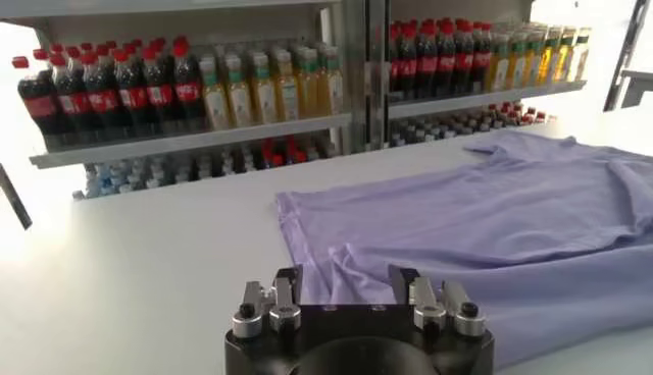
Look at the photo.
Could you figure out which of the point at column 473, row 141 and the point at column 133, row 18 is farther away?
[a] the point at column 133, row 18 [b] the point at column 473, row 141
a
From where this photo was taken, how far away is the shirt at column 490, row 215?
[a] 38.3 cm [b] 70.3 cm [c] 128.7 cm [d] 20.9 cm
a
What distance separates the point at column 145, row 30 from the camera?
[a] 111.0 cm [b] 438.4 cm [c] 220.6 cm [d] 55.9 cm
a
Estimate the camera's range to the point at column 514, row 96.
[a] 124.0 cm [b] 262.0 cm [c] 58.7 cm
a
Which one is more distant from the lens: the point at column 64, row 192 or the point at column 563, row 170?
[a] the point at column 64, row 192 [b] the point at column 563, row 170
a
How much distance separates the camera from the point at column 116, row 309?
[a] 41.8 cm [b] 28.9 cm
b
